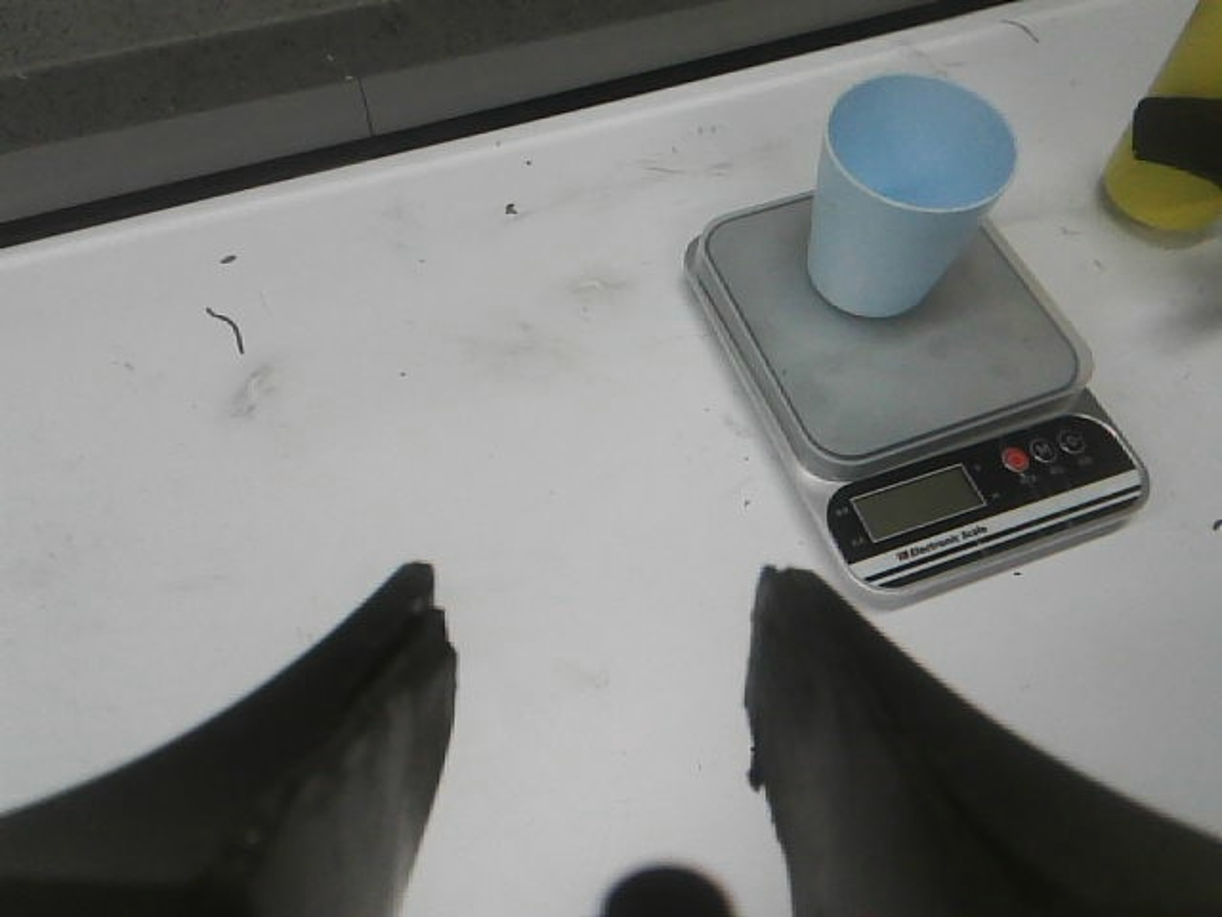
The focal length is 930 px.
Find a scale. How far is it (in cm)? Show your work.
Pixel: (948, 447)
Endpoints: (775, 444), (1049, 303)
Span in the image = √((1049 − 775)² + (444 − 303)²) = 308 px
Real span ≈ 14.6 cm
Distance = focal length × real span / span in the image = 930 × 14.6 / 308 = 44.1 cm
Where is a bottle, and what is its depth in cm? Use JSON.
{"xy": [1159, 195], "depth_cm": 48.4}
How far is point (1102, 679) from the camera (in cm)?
38.1
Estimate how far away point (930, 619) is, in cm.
39.1
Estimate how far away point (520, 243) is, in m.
0.493
